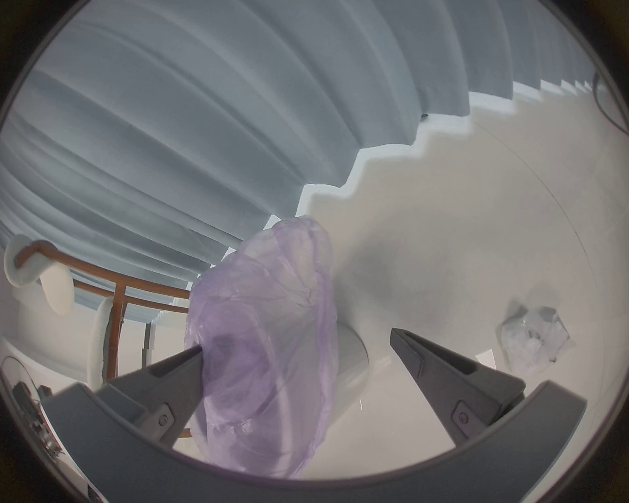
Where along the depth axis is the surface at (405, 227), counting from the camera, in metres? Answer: 0.320 m
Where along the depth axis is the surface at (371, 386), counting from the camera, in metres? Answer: 0.254 m
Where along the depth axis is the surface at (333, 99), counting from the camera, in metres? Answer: 0.306 m
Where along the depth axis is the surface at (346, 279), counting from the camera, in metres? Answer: 0.362 m
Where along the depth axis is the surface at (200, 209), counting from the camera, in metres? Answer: 0.431 m
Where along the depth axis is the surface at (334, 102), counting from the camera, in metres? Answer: 0.314 m
